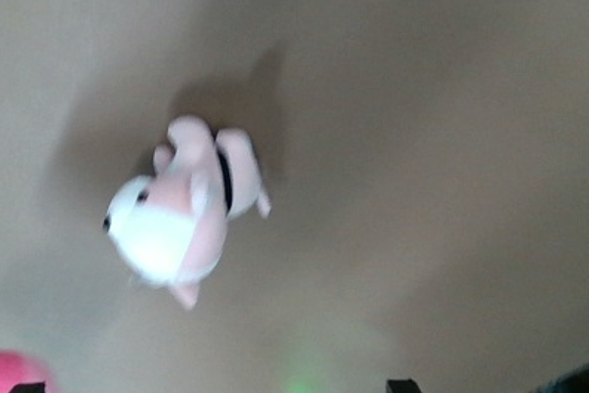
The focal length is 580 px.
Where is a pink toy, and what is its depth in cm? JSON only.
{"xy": [167, 221], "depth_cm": 52.5}
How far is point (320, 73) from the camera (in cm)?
57.3
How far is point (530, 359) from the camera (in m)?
0.881
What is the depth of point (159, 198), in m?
0.532
